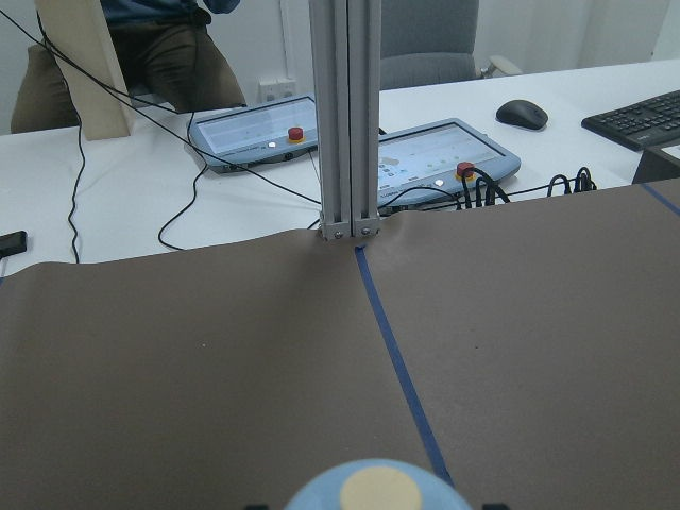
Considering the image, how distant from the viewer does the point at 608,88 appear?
3.784ft

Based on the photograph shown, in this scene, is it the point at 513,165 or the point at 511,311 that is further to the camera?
the point at 513,165

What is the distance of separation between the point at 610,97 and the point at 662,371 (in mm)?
905

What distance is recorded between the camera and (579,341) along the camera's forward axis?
443 mm

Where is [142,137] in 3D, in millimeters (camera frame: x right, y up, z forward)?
(-420, 255, 1051)

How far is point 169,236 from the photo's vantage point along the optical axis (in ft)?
2.539

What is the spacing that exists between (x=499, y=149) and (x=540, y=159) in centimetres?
9.4

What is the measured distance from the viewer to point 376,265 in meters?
0.533

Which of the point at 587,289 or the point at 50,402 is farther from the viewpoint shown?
the point at 587,289

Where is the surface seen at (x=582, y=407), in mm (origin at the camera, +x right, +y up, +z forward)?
(192, -119, 390)

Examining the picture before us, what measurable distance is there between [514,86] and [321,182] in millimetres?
860

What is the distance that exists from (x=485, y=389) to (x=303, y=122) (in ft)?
2.404

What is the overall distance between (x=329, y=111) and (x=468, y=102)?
741 mm

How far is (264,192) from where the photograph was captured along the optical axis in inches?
33.77

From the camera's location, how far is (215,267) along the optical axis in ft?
1.777

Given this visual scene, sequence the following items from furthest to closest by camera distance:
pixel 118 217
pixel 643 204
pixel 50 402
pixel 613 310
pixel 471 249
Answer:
1. pixel 118 217
2. pixel 643 204
3. pixel 471 249
4. pixel 613 310
5. pixel 50 402

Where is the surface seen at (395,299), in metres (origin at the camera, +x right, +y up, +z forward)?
(0.056, -0.042, 0.493)

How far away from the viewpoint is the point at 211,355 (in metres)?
0.447

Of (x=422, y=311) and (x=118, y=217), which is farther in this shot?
(x=118, y=217)

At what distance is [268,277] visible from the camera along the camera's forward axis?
0.524 meters

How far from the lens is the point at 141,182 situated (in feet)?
2.970

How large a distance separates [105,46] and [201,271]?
66.7 centimetres

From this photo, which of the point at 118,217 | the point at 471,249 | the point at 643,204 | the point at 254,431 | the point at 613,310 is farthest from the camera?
the point at 118,217
